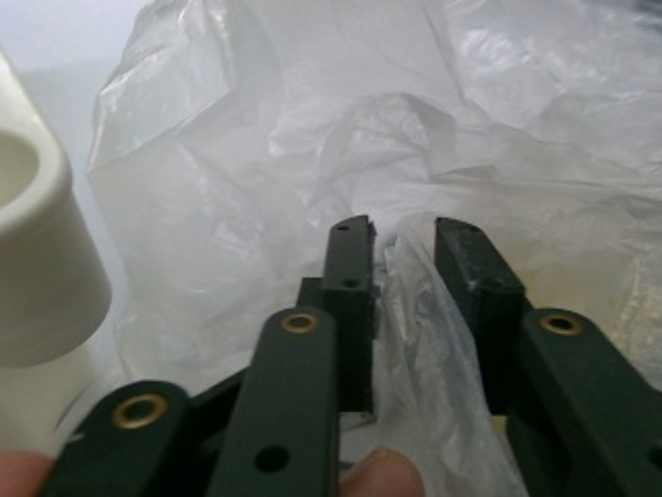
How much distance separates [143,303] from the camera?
130 mm

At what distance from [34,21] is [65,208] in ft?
0.775

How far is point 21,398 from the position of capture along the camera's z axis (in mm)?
105

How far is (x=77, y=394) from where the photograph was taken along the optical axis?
104 millimetres

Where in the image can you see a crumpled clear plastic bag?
(540, 135)

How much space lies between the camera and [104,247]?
0.147 m

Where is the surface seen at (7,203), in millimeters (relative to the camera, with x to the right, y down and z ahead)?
(-33, -5, 48)

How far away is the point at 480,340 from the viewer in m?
0.078

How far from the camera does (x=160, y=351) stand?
11.3cm

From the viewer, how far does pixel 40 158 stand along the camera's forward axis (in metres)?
0.052

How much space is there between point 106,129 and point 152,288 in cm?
8.3

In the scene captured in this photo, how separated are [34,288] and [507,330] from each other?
70mm

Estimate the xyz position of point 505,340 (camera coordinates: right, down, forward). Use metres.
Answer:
(0.031, 0.016, 0.078)

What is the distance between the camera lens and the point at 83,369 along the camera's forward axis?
10.2 centimetres
